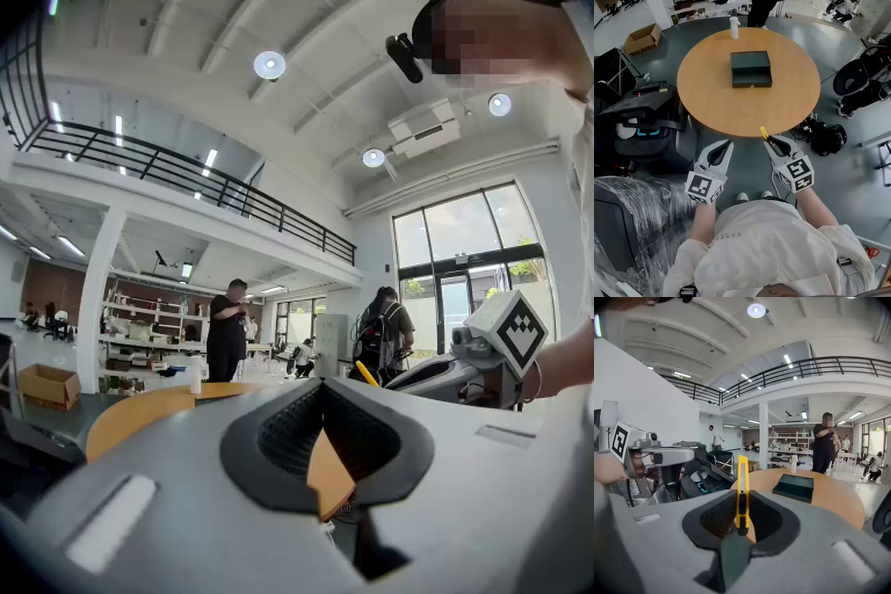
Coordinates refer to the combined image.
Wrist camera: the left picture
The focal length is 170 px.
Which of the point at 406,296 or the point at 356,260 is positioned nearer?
the point at 406,296

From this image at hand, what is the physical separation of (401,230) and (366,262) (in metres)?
1.406

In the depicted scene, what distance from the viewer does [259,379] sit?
406.0 centimetres

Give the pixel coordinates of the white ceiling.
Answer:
[182,35]

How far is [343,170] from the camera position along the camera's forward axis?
4.341 metres

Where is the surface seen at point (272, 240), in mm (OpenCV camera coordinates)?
(-451, -986, 3017)

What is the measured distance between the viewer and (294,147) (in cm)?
370.9

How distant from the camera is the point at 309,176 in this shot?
13.279 feet

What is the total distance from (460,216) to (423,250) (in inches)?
50.22

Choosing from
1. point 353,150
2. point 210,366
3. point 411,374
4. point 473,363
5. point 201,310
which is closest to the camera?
point 473,363

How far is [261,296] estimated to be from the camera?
6.637m

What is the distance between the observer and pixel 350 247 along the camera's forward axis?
4.985 metres

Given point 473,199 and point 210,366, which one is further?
point 473,199

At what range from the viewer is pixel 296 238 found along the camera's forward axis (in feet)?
12.338

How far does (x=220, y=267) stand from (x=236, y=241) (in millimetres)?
1955

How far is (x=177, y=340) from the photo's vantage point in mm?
2317

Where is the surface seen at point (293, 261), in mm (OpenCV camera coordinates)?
(-84, -674, 3309)
